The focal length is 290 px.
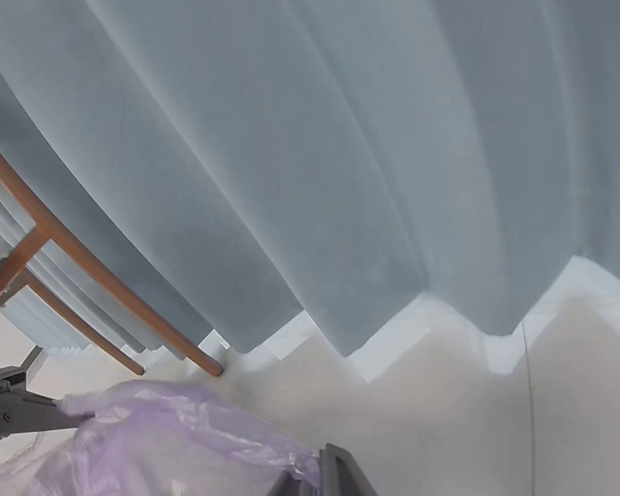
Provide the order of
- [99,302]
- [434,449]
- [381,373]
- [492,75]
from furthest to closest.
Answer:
1. [99,302]
2. [381,373]
3. [434,449]
4. [492,75]

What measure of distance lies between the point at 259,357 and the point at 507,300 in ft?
1.328

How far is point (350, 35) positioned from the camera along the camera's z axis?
0.207m

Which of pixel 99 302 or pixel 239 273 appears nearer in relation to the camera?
pixel 239 273

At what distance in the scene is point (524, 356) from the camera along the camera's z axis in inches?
9.62

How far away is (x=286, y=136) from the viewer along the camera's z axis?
23.9 cm

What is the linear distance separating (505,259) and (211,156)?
0.261 meters

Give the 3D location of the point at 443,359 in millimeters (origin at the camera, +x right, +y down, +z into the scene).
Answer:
(155, 124, 299)

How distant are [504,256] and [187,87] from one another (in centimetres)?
28.5

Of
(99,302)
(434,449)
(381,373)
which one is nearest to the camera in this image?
(434,449)

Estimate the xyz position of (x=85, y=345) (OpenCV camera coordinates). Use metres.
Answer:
(-0.939, 0.361, 0.996)

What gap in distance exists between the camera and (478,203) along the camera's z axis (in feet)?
0.695

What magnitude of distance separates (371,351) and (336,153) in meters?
0.253

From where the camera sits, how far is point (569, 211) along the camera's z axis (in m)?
0.240

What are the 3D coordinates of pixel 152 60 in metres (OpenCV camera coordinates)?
(-0.124, -0.154, 0.205)

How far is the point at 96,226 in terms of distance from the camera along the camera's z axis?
15.88 inches

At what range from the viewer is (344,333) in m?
0.330

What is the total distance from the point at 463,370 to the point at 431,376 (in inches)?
1.45

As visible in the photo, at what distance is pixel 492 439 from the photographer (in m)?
0.202

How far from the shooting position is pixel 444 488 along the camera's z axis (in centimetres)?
19.1

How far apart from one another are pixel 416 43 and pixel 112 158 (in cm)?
34.1

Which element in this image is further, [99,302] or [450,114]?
[99,302]

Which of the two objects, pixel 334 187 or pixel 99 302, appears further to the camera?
pixel 99 302
